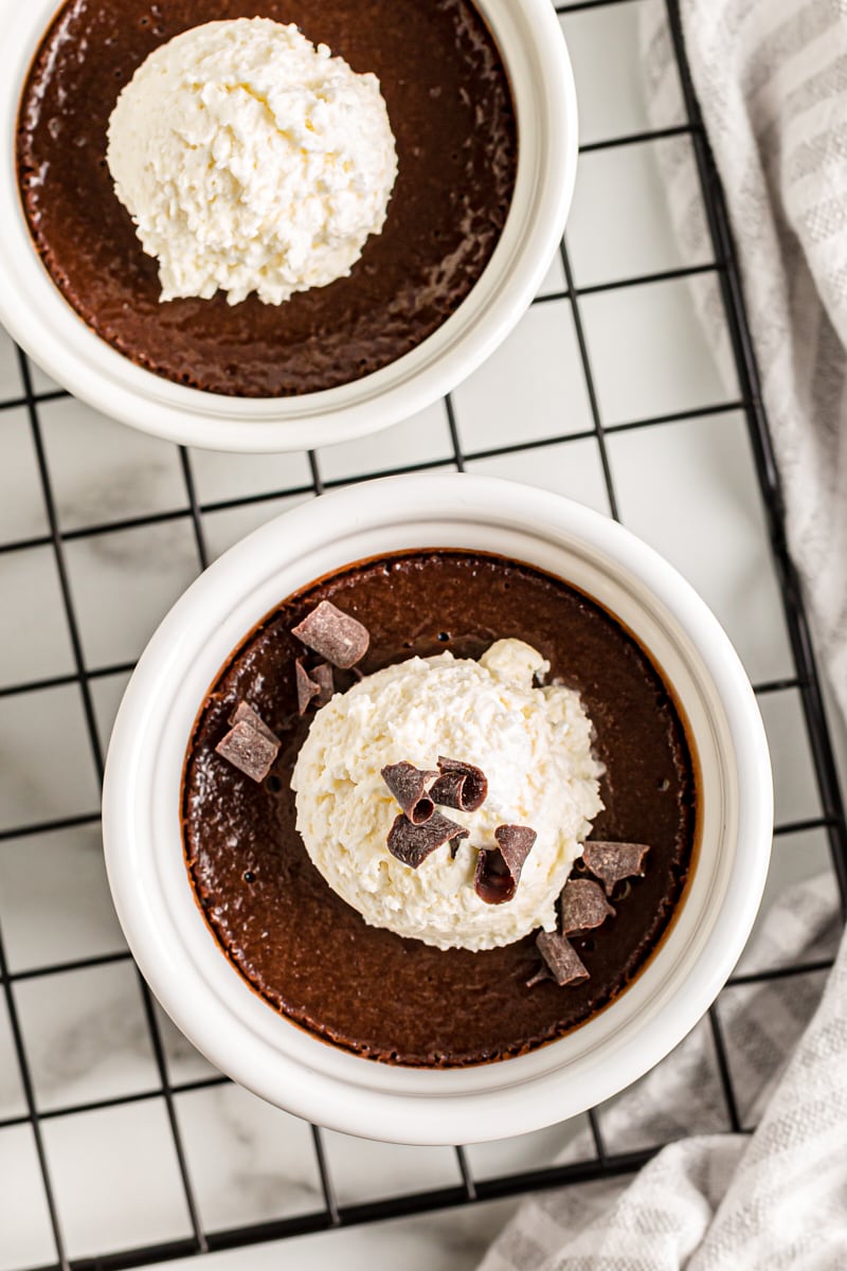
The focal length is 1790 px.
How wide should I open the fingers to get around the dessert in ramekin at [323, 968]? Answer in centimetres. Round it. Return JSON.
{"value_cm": 10}
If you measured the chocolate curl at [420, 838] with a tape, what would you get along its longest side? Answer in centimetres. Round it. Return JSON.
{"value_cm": 1}
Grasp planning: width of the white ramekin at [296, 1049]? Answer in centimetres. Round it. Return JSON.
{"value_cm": 9}
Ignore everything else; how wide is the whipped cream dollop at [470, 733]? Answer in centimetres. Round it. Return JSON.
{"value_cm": 4}
